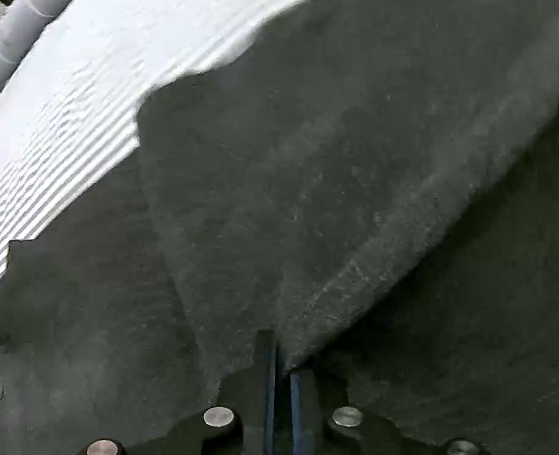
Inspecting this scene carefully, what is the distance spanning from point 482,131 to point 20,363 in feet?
1.01

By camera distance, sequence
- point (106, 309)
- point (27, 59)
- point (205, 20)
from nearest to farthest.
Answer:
1. point (106, 309)
2. point (205, 20)
3. point (27, 59)

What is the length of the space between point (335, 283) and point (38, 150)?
0.42 m

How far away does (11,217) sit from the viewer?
0.36 metres

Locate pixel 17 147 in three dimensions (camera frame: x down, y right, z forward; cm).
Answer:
(-12.1, -38.2, 44.5)

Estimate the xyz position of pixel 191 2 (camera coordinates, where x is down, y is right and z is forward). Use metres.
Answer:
(-0.211, -0.082, 0.300)

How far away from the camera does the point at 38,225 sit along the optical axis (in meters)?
0.31

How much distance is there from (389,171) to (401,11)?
0.10 metres

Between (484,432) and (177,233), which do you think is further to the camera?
(177,233)

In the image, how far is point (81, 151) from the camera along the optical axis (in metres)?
0.30

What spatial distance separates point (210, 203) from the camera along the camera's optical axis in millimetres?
161

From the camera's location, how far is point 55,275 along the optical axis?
0.21 m

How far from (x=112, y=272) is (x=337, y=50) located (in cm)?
16.4

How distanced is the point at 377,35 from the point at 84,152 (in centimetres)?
26.1

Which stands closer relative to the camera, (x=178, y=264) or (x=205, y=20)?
(x=178, y=264)

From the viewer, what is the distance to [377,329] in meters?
0.12

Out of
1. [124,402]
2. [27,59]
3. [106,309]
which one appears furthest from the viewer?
[27,59]

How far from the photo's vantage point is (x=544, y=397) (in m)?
0.09

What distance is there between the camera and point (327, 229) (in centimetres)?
13.0

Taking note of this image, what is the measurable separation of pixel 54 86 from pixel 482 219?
1.789 feet

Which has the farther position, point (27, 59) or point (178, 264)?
point (27, 59)

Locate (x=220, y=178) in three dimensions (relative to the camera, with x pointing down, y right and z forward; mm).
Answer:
(-22, -26, 165)

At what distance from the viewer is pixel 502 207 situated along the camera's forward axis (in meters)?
0.11
